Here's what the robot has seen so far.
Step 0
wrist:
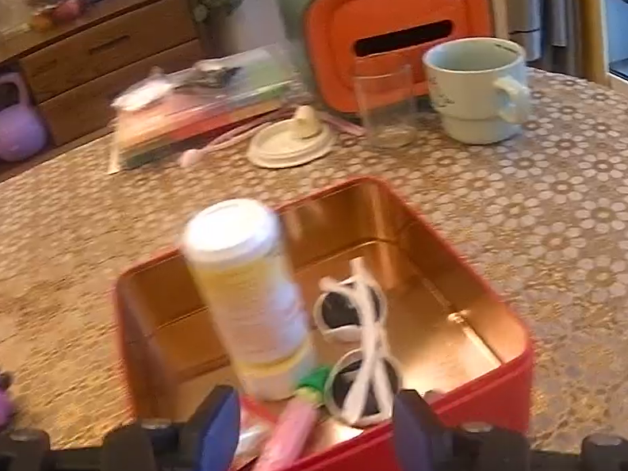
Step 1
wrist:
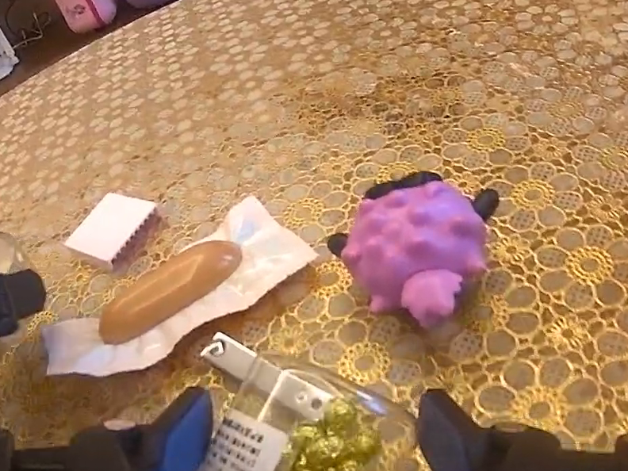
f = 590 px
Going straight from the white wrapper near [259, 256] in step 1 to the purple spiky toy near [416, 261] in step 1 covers 82 millimetres.
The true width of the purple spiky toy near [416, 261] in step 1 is 49 millimetres.
